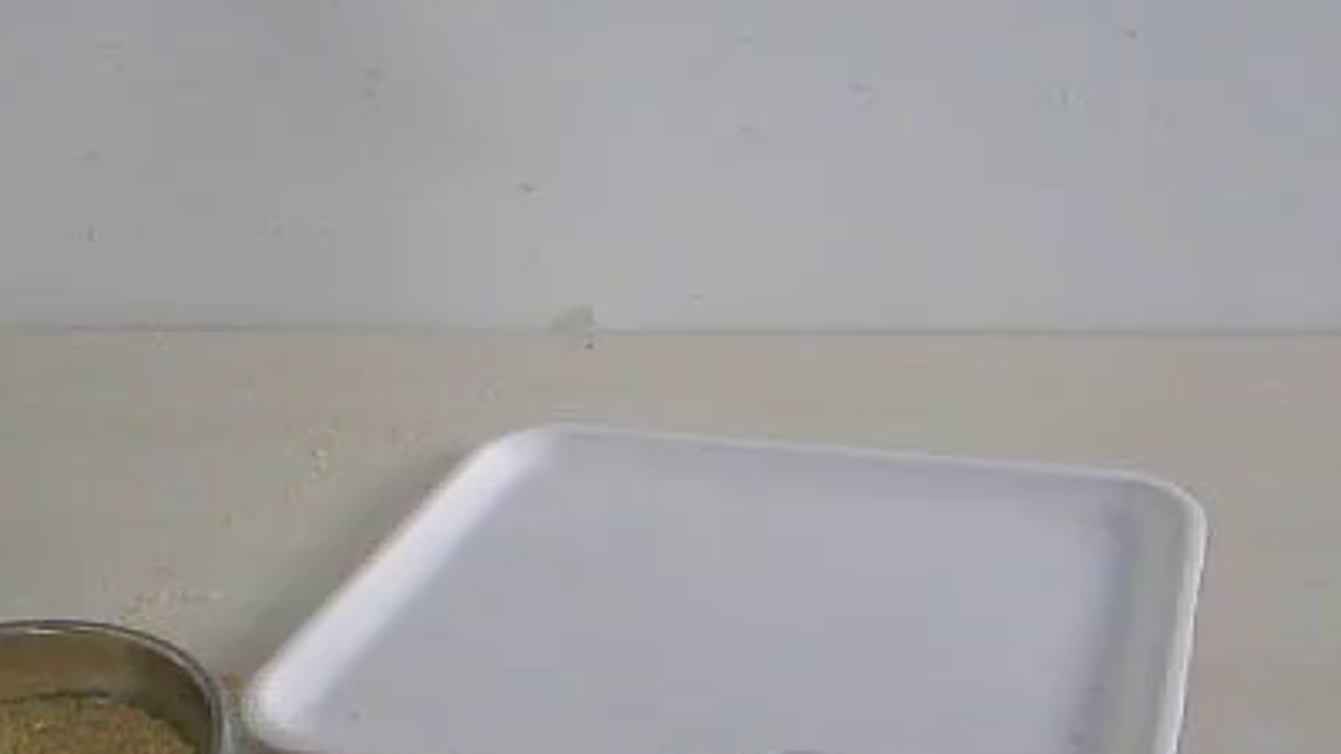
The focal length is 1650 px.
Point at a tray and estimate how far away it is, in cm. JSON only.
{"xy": [608, 608], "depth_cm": 52.4}
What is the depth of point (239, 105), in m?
0.703
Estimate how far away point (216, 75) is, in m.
0.697
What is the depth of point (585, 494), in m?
0.590
